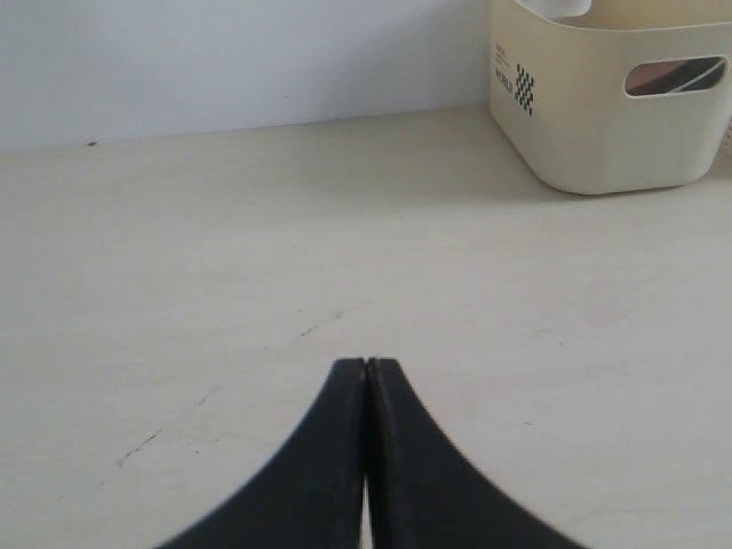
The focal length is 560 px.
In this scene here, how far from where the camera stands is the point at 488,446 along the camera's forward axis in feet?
0.971

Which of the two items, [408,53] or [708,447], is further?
[408,53]

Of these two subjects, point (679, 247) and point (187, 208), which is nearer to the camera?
point (679, 247)

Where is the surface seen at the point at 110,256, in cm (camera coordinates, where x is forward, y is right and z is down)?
(46.2, -20.7, 0.6)

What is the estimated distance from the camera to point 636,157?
0.460 meters

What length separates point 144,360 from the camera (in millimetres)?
365

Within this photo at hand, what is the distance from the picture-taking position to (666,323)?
0.360 meters

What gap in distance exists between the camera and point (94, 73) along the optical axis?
1.950 feet

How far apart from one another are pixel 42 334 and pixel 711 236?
491mm

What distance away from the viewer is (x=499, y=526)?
0.062m

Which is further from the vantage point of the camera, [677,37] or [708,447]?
[677,37]

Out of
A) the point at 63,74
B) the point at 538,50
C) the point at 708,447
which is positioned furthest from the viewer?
the point at 63,74

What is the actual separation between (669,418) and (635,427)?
0.067 feet

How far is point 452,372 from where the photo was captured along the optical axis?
1.111 feet

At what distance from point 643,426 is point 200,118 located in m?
0.529

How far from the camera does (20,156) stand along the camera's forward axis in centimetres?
63.5

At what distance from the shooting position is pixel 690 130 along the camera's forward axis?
45.0cm

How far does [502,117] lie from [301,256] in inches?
10.75

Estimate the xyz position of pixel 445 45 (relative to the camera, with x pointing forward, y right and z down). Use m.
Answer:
(0.616, 0.089, -0.222)

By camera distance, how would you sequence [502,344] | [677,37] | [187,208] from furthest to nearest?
[187,208] > [677,37] > [502,344]

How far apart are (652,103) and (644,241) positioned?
105 millimetres

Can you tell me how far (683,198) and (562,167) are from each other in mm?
103

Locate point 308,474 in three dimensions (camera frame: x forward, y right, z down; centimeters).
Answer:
(7.4, -0.7, 2.9)
